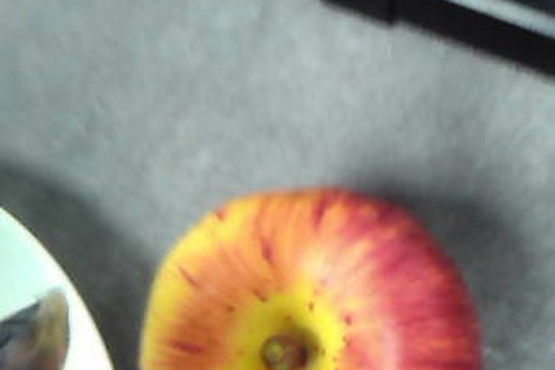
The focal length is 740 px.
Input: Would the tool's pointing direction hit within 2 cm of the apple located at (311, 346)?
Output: yes
